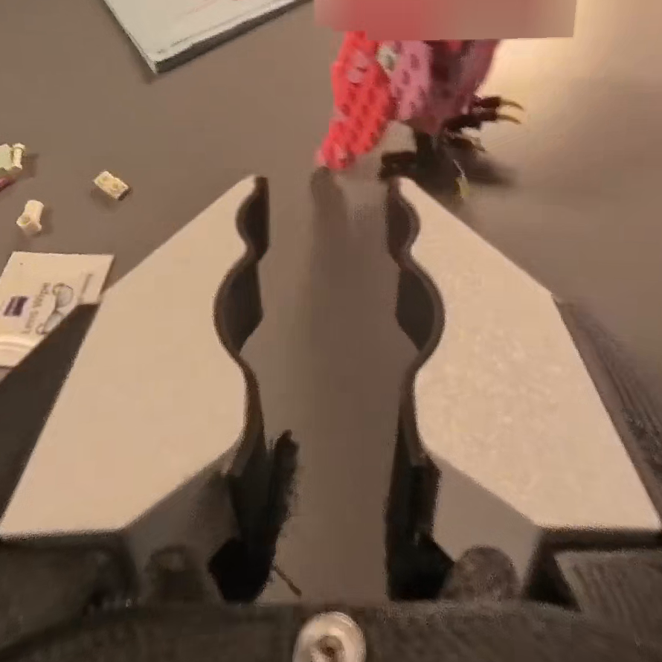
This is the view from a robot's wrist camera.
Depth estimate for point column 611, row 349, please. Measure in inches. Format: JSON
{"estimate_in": 3.4}

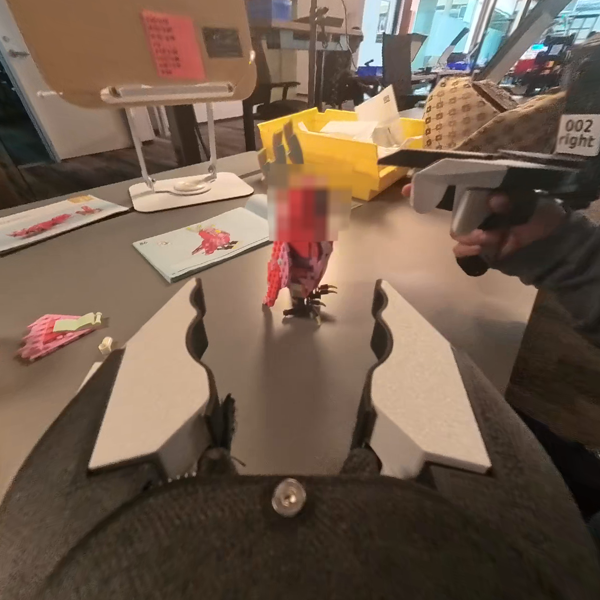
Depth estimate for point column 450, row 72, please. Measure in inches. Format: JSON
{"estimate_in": 168.2}

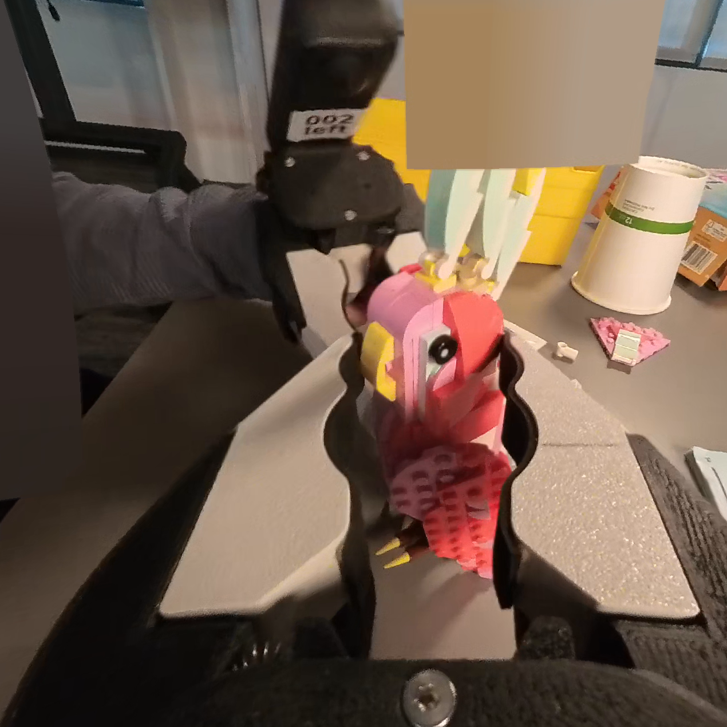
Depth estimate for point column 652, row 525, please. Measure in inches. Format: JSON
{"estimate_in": 2.6}

